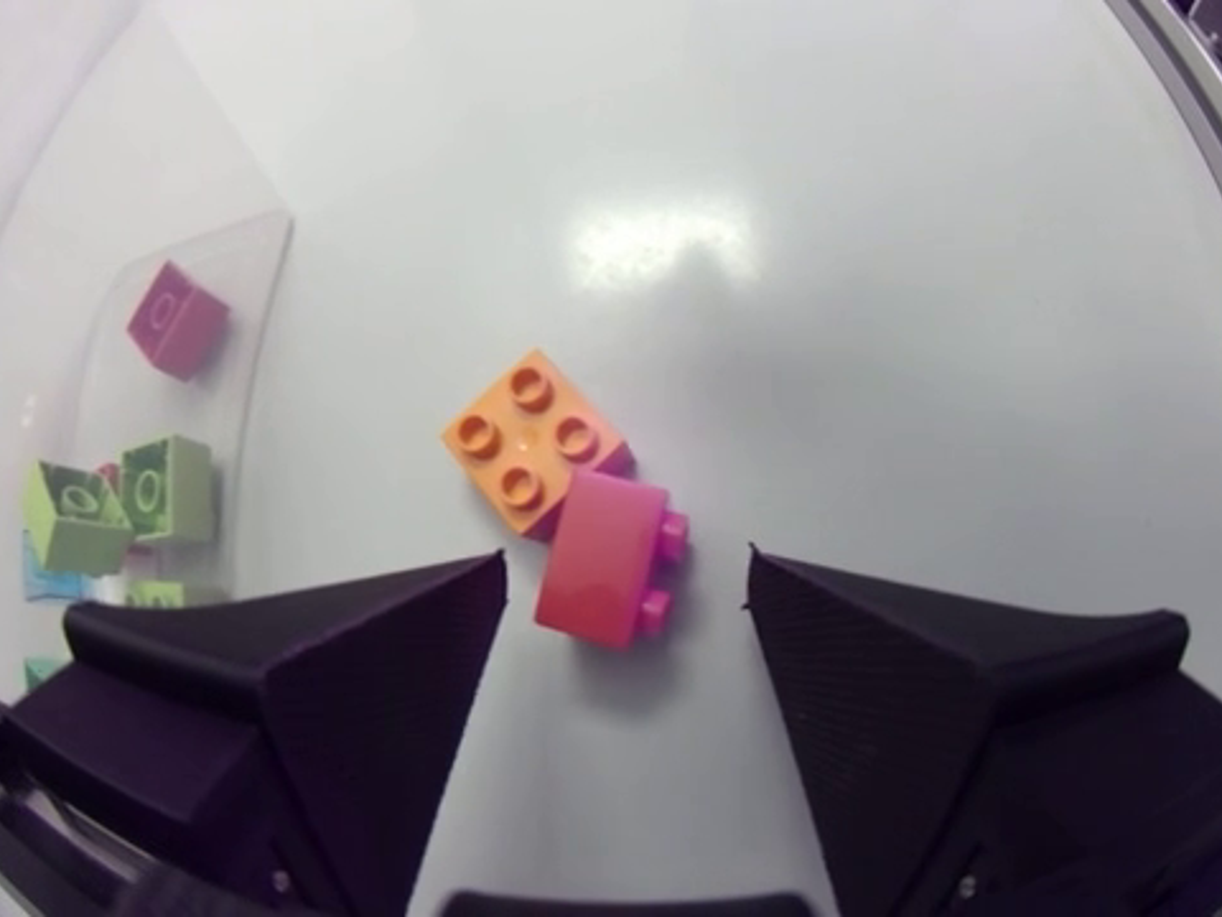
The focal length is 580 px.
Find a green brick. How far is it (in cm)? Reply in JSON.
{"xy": [166, 469], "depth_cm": 12.8}
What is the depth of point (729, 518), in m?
0.136
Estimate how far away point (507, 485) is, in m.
0.124
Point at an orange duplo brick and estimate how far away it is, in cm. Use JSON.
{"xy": [528, 434], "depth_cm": 12.7}
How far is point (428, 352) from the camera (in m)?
0.159
